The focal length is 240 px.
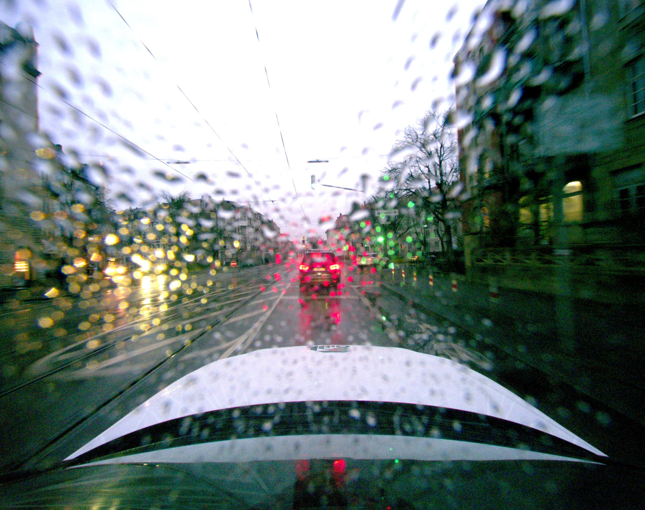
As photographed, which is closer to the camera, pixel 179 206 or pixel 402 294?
pixel 402 294

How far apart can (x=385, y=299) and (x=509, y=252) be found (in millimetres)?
4511

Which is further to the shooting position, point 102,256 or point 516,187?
point 102,256

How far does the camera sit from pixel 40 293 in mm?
13814

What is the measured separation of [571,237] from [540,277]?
5.60 meters

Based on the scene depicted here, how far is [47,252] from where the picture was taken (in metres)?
18.1

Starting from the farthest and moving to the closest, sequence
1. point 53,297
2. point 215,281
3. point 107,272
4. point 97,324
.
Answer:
point 107,272 → point 215,281 → point 53,297 → point 97,324

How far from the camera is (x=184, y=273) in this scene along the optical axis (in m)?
31.7

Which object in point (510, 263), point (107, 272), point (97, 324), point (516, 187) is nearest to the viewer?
point (97, 324)

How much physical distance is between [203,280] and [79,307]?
56.0ft

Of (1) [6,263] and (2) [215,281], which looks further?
(2) [215,281]

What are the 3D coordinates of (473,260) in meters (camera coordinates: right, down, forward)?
(6.10, 0.29, 10.05)

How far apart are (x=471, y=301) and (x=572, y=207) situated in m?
10.7

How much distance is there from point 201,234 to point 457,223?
41.0m

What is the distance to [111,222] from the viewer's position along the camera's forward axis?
34.7m

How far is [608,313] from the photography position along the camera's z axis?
15.6ft

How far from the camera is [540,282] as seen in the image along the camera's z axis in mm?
7095

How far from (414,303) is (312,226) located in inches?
840

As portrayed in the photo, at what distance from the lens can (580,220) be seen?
11.3 meters

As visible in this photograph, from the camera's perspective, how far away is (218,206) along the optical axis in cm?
7371

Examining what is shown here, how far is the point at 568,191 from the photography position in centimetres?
1231

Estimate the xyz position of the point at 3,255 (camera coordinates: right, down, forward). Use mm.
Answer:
(-20404, 124, 15205)

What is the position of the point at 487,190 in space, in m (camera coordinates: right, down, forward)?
(11.19, -4.33, 16.86)
